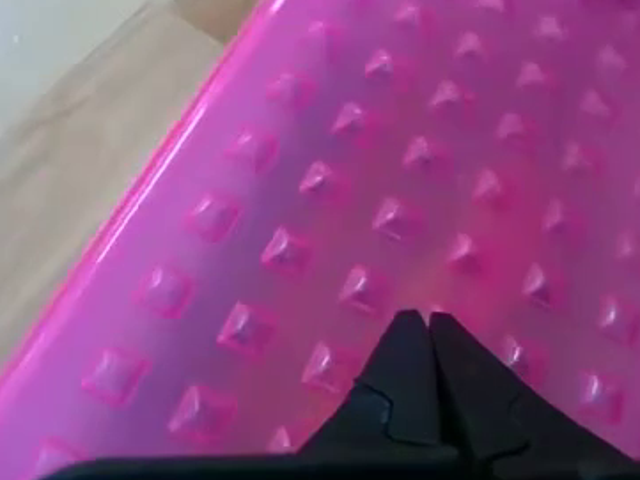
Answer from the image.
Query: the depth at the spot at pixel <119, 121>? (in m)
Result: approximately 0.181 m
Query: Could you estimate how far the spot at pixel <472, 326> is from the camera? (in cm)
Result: approximately 11.1 cm
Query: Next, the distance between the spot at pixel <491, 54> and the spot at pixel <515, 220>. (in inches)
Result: approximately 1.7 in
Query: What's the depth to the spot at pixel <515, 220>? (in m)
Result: approximately 0.118 m
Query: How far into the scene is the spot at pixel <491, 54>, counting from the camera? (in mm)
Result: approximately 133 mm
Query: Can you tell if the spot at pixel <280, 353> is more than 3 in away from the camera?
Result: yes
